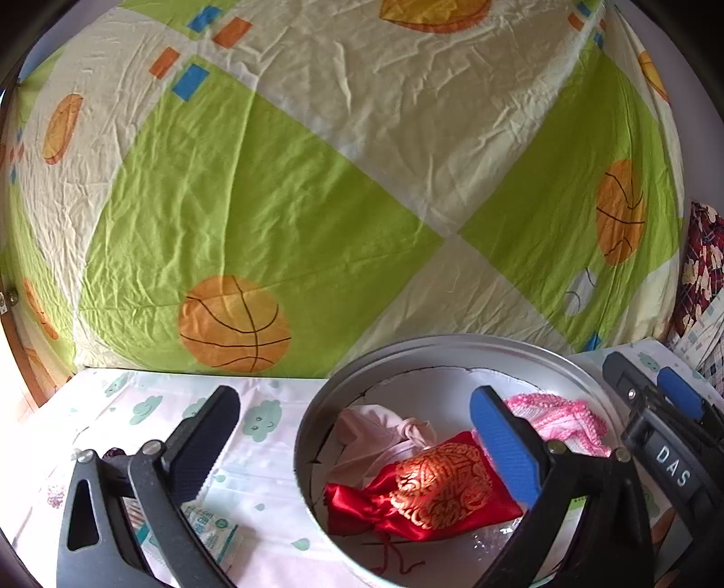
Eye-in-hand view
Estimate, in the real 3D scene, the distance from pixel column 203, row 251 to the pale pink cloth at column 385, row 429. Round it.

25 centimetres

Estimate, in the real 3D scene, the distance from pixel column 170, row 292 to the round metal tin at column 302, row 434. Round it.

23 centimetres

Estimate, in the real 3D scene, the distance from pixel column 305, row 382 to pixel column 184, row 115. Round it.

35 centimetres

Estimate, in the real 3D scene, the distance from pixel column 215, row 227 to pixel column 302, row 305. Round it.

12 centimetres

